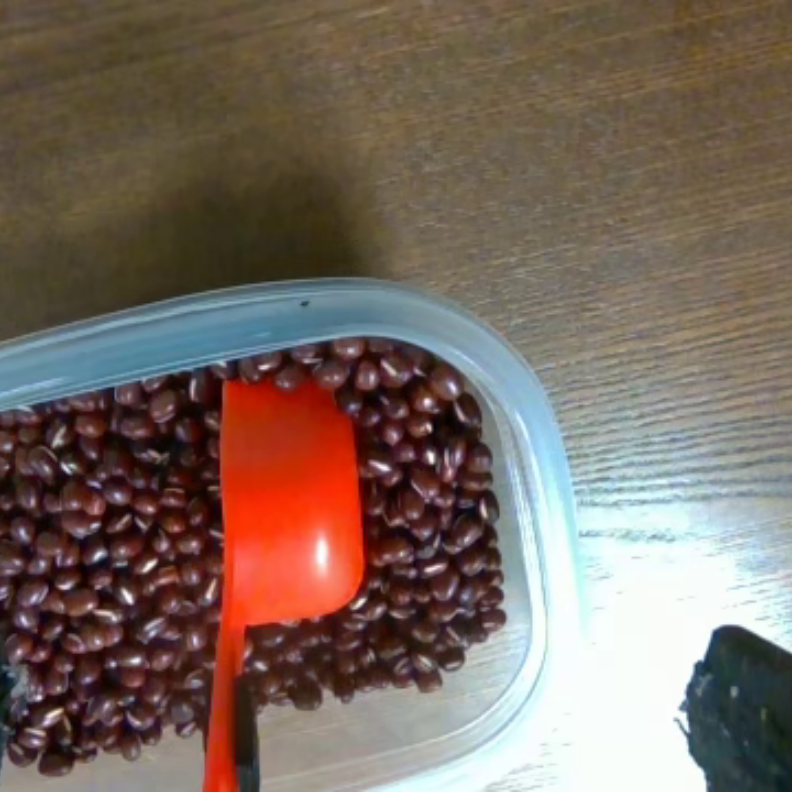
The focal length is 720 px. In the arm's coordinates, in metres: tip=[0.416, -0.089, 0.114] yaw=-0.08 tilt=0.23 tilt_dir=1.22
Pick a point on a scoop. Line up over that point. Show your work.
Scoop: pixel (291, 513)
Going straight down, the gripper lands at: (345, 507)
Error right in the picture ≈ -0.011 m
Error up in the picture ≈ 0.000 m
Picture right, in the arm's axes = (cos(yaw), sin(yaw)) = (cos(-0.08), sin(-0.08)) = (0.997, -0.080)
Picture up, in the arm's axes = (-sin(yaw), cos(yaw)) = (0.080, 0.997)
Move = error right * picture right + error up * picture up = -0.011 * (0.997, -0.080) + 0.000 * (0.080, 0.997) = (-0.011, 0.001) m
Target = tip + move = (0.416, -0.089) + (-0.011, 0.001) = (0.405, -0.088) m
Distance to move = sqrt((-0.011)^2 + 0.001^2) = 0.011 m
Already lined up (within 0.02 m)? 0.011 < 0.02, so yes
